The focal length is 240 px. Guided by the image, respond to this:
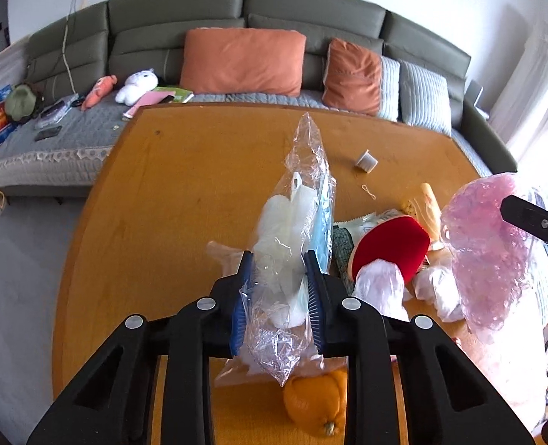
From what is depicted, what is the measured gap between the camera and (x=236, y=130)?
33.8cm

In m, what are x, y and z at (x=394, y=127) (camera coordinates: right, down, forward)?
(0.254, -0.197, 0.424)

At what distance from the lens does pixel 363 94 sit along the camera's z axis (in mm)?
869

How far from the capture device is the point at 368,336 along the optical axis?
0.206ft

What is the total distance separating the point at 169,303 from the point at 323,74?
43.62 inches

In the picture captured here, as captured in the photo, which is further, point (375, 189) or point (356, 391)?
point (375, 189)

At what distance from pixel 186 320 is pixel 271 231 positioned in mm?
66

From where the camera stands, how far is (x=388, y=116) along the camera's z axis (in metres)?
0.920

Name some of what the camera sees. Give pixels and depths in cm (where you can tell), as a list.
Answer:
- clear crinkled plastic bag (290, 239)
- round wooden table (187, 176): 27.5 cm

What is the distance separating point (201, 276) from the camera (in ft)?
0.690

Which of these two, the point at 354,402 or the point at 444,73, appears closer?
the point at 354,402

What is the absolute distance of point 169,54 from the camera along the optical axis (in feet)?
2.674

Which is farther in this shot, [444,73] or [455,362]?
[444,73]

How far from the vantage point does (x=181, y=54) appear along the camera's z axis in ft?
2.694

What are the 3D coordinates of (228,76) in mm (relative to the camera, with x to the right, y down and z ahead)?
(-193, -603, 842)

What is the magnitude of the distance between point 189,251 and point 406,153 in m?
0.389

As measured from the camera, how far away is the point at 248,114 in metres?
0.367

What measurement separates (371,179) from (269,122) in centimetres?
18.5
